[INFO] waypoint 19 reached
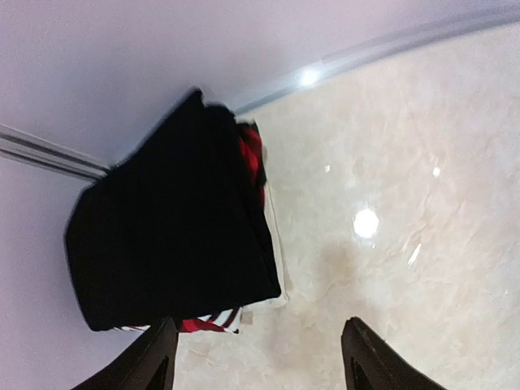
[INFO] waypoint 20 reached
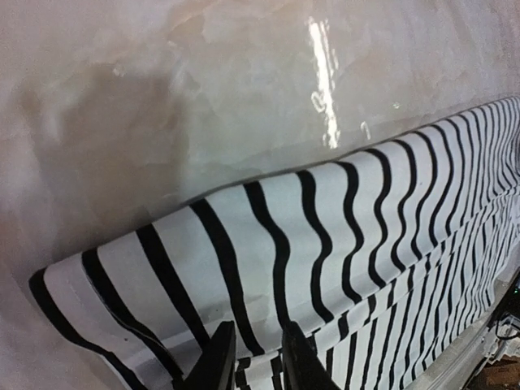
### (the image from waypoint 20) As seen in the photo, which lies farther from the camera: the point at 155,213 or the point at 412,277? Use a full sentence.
Between the point at 155,213 and the point at 412,277, the object deeper in the scene is the point at 412,277.

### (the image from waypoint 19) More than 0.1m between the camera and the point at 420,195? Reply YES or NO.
YES

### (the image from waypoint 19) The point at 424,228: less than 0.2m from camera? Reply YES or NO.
NO

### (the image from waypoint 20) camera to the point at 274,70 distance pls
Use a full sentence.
Along the camera's viewing axis, the point at 274,70 is 0.092m out.

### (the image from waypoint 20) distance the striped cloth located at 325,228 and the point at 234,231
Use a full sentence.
The distance of the striped cloth located at 325,228 from the point at 234,231 is about 0.038m.

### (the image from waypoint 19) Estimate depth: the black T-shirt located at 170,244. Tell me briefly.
The depth of the black T-shirt located at 170,244 is 0.264m.

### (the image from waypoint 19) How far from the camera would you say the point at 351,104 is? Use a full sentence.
The camera sees the point at 351,104 at a depth of 0.316m.

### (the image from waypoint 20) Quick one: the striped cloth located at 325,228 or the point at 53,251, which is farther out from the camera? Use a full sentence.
Of the two, the point at 53,251 and the striped cloth located at 325,228, the farther is the striped cloth located at 325,228.

